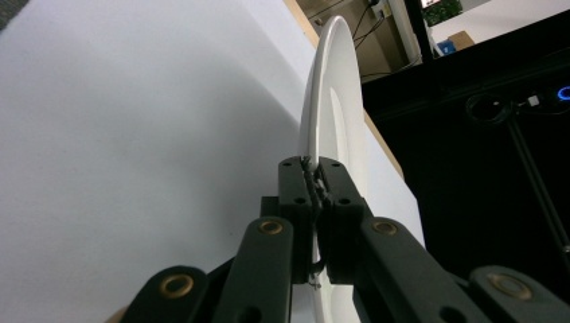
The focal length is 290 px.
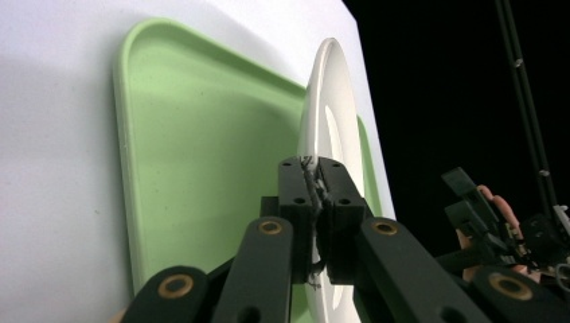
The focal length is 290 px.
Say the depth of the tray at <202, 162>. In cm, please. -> about 16.9 cm
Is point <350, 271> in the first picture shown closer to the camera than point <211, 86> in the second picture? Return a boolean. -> true
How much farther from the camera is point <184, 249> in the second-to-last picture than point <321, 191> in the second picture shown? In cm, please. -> 5.9 cm
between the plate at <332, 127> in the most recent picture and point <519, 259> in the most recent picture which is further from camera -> point <519, 259> in the most recent picture
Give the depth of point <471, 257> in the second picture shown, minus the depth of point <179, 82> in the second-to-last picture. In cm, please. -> 14.2 cm
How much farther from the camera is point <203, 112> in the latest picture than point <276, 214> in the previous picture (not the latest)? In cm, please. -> 8.5 cm
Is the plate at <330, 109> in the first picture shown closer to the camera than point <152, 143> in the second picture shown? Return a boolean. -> false
